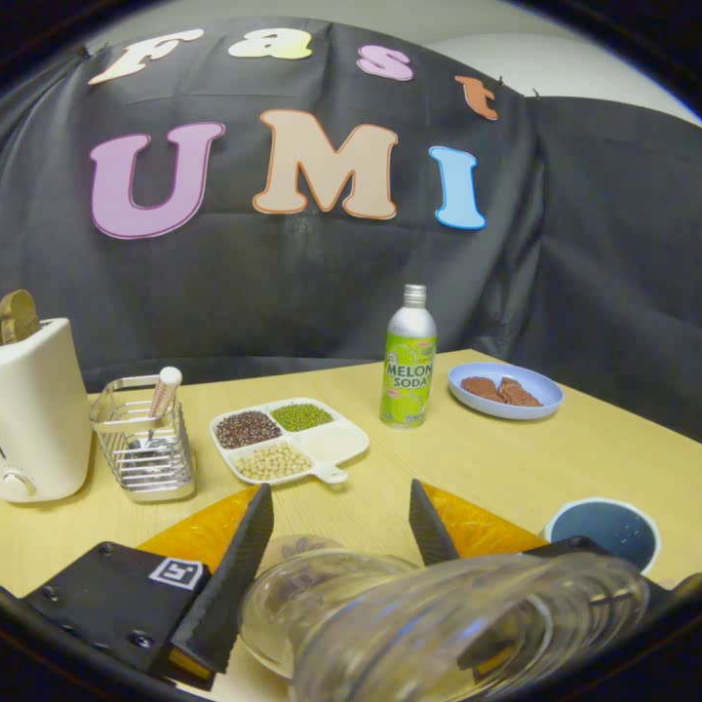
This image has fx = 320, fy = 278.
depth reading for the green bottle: 33.9 cm
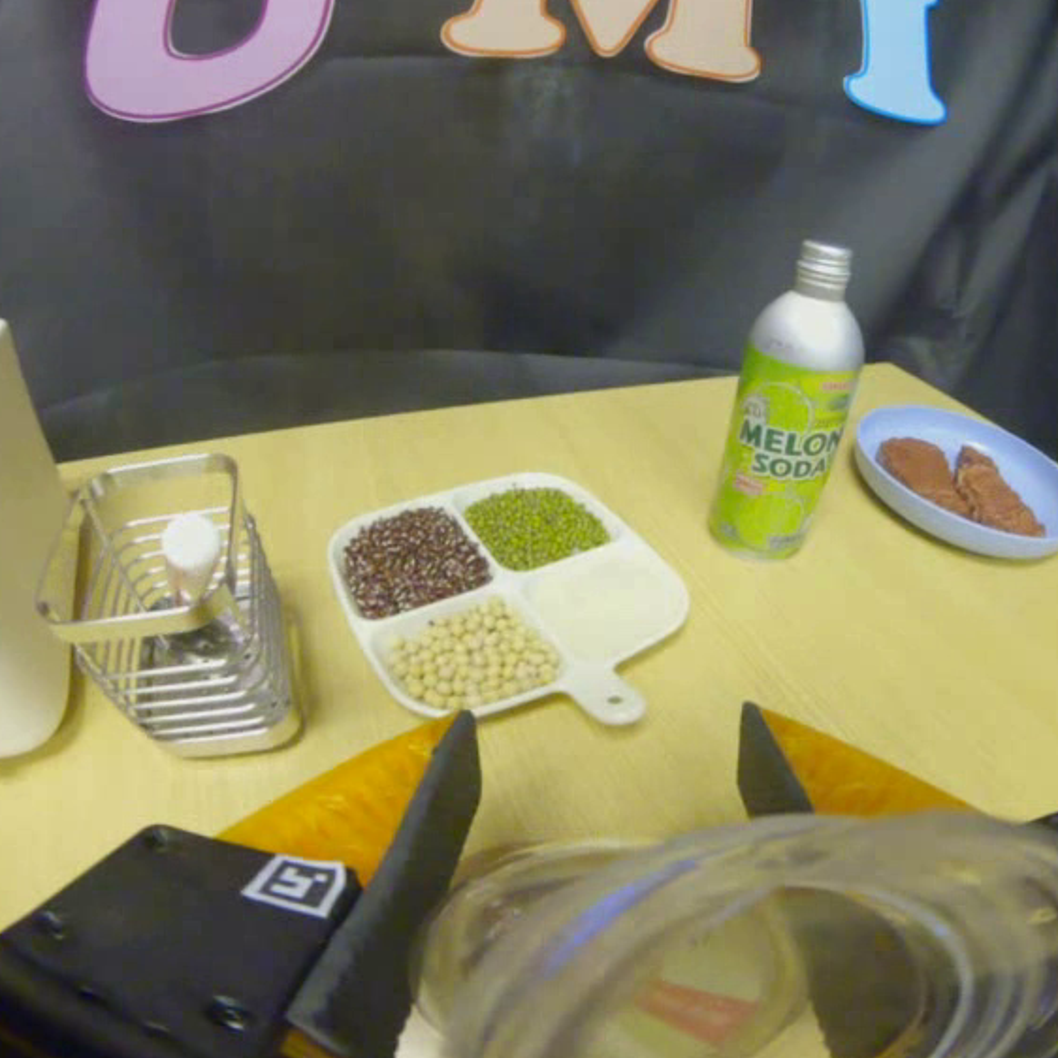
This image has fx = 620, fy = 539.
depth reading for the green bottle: 26.8 cm
